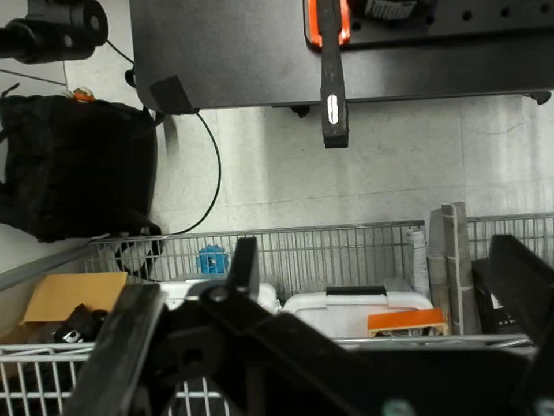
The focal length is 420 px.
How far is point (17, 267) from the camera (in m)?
0.901
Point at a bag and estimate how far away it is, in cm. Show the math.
Pixel: (75, 191)
Endpoints: (65, 238), (69, 98)
Size in pixels = √((69 − 65)² + (238 − 98)²) = 140 px
True size ≈ 27.3 cm
Depth = focal length × true size ÷ size in pixels = 420 × 27.3 ÷ 140 = 81.9 cm
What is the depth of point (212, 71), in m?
0.328
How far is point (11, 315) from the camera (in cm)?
86.2
